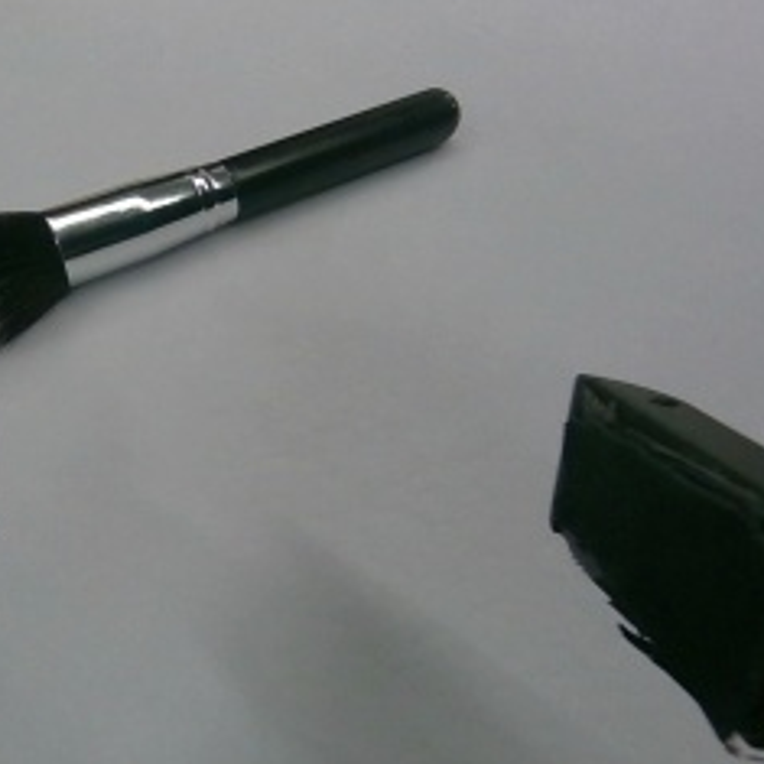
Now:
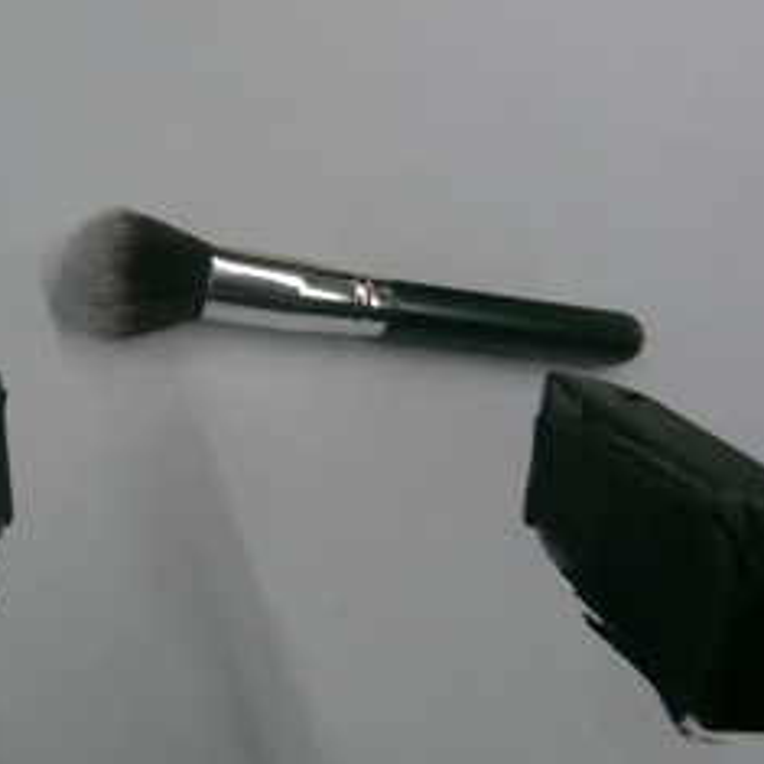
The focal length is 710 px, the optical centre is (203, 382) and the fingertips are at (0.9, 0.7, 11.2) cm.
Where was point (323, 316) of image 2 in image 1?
[177, 220]
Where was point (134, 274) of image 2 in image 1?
out of view
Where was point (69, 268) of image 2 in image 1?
out of view
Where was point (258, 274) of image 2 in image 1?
[97, 214]
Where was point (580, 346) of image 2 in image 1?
[407, 132]
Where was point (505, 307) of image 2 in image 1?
[325, 133]
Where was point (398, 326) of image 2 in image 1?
[248, 196]
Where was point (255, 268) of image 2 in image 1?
[90, 209]
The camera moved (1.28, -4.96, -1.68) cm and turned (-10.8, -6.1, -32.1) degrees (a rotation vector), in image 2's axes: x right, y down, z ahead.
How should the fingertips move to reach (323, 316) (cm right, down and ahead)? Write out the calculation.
Same point in image 1: (177, 220)
Lens distortion: small
Corrected for the turn = (177, 220) rotated by (10.8, 6.1, 32.1) degrees = (385, 110)
Parallax in y = 110 - 316 = -206 px
Pixels from centre = 110 - 382 = -272 px
Depth = (focal length * move down - pixels from centre * move ahead) / parallax = (710 * (-4.96) - (-272) * (-1.68)) / (-206) = (-3521.6 - 456.96) / (-206) = -3978.56 / (-206) = 19.3 cm
Right of the camera = (x - centre x) * depth / focal length = (323 - 203) * 19.3 / 710 = 3.3 cm
Down from the camera = (y - centre y) * depth / focal length = (316 - 382) * 19.3 / 710 = -1.8 cm
Offset = (right, down, depth) - fingertips = (3.3, -1.8, 19.3) - (0.9, 0.7, 11.2) = (2.4, -2.5, 8.1) cm
Between the fingers? no
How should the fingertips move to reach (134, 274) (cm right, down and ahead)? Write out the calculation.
Same point in image 1: out of view, so can't triangulate
Depth: about 18.1 cm
Right of the camera = (x - centre x) * depth / focal length = (134 - 203) * 18.1 / 710 = -1.8 cm
Down from the camera = (y - centre y) * depth / focal length = (274 - 382) * 18.1 / 710 = -2.8 cm
Offset = (right, down, depth) - fingertips = (-1.8, -2.8, 18.1) - (0.9, 0.7, 11.2) = (-2.7, -3.5, 6.9) cm
Between the fingers? no
